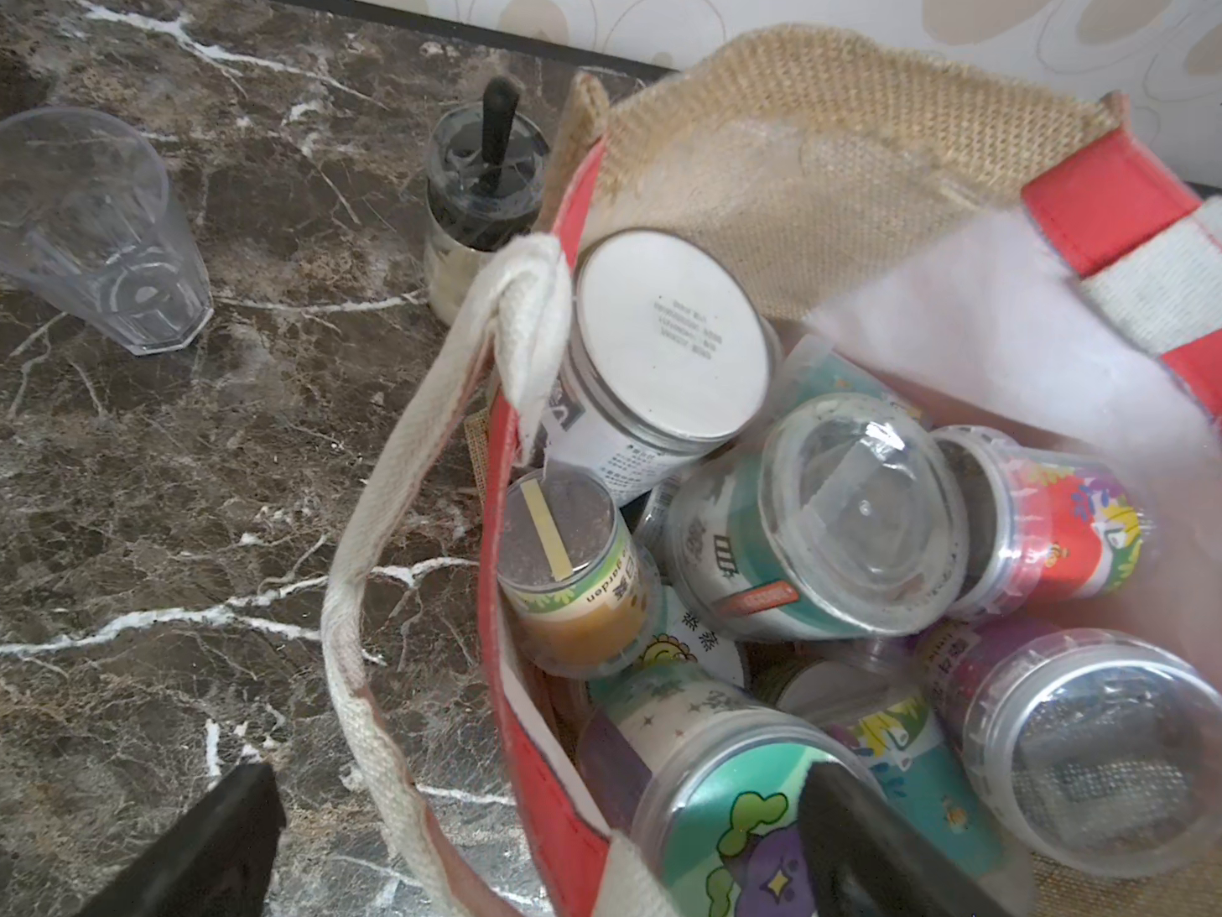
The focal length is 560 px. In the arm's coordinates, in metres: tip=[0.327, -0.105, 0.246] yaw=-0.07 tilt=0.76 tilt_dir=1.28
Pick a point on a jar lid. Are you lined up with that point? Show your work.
Jar lid: pixel (670, 327)
Spot straight below the gripper: (531, 786)
Gap right in the picture ~ 0.063 m
Gap up in the picture ~ 0.127 m
Picture right, in the arm's axes = (cos(yaw), sin(yaw)) = (cos(-0.07), sin(-0.07)) = (0.998, -0.070)
Picture up, in the arm's axes = (-sin(yaw), cos(yaw)) = (0.070, 0.998)
Move = gap right * picture right + gap up * picture up = 0.063 * (0.998, -0.070) + 0.127 * (0.070, 0.998) = (0.072, 0.122) m
Goal = tip + move = (0.327, -0.105) + (0.072, 0.122) = (0.399, 0.017) m
Length of the move = sqrt(0.072**2 + 0.122**2) = 0.142 m
Lined up (within 0.02 m)? 0.142 >= 0.02, so no
